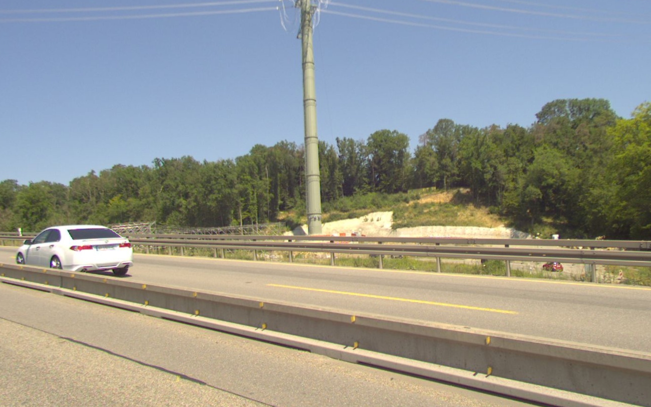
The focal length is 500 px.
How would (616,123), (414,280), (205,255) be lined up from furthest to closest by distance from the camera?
1. (616,123)
2. (205,255)
3. (414,280)

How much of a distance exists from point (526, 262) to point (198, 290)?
813cm

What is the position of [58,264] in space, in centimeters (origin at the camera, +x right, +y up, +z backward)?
(-683, -153, -1297)

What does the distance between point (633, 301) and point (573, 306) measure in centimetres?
121

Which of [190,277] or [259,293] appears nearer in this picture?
[259,293]

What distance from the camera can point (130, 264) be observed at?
12289mm

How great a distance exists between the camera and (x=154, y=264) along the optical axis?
1283cm

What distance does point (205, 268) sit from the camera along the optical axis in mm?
16058

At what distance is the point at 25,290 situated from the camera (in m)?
11.7

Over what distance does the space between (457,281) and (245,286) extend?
482 cm

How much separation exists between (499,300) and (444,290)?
130 cm

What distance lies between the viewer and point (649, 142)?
74.0m

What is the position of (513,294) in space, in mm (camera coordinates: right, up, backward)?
(3489, -1645, -9075)

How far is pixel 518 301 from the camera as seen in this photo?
841 centimetres

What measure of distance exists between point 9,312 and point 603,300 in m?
10.2

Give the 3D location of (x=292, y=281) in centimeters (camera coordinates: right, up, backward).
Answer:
(-81, -187, -1227)

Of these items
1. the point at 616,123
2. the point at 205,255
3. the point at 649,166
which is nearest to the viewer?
the point at 205,255

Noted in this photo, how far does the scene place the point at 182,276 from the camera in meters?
13.8

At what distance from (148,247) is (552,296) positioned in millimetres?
9407

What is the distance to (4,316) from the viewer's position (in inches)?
331

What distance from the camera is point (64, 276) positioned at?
34.3 feet

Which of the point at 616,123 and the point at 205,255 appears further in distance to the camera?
the point at 616,123

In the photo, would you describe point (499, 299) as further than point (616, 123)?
No
